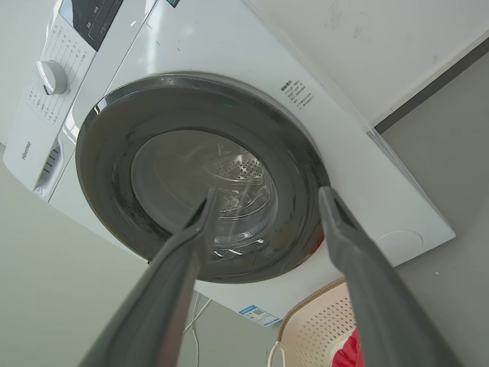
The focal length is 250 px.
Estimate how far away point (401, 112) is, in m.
0.966
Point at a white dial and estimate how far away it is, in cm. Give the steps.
Pixel: (52, 77)
Endpoints: (50, 60), (53, 94)
Apparent span = sqrt((53 - 50)^2 + (94 - 60)^2) = 34 px
Real span ≈ 5.3 cm
Distance = focal length * real span / apparent span = 250 * 5.3 / 34 = 39.0 cm
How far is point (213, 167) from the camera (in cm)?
53.5
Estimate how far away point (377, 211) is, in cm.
50.7
